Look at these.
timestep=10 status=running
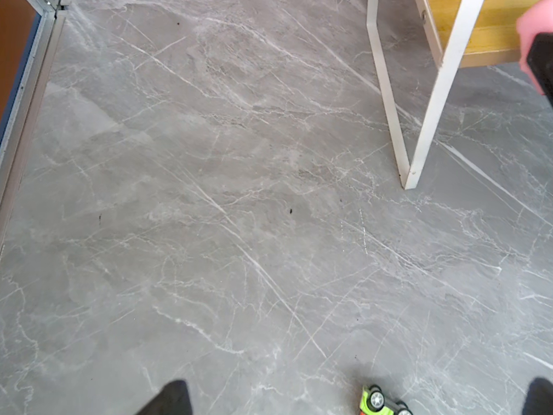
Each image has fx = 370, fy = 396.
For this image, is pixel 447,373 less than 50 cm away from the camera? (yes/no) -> yes
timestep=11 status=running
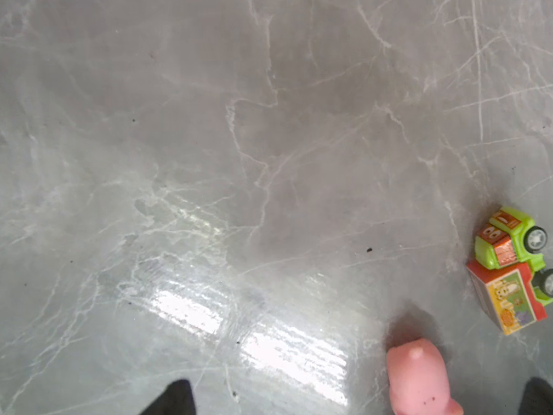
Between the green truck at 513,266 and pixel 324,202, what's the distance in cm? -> 9.7 cm
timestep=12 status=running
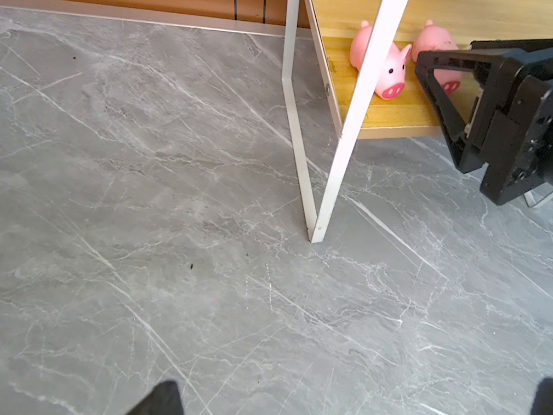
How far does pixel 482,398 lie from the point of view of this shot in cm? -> 31.2 cm
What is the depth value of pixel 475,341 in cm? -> 33.3 cm
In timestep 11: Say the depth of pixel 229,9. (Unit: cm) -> 17.2 cm
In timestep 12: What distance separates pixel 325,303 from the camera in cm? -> 34.5 cm
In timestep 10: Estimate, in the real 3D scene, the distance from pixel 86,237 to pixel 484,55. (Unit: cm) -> 35.1 cm
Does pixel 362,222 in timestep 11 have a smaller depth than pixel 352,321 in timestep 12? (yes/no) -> yes
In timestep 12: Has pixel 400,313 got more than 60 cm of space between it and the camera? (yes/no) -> no
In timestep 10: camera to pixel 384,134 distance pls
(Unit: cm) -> 36.3 cm
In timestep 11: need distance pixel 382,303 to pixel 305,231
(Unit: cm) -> 5.5 cm
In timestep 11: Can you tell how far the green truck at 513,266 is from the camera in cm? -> 15.8 cm
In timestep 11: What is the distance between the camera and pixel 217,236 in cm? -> 18.8 cm
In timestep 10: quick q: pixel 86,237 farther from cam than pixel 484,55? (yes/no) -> yes
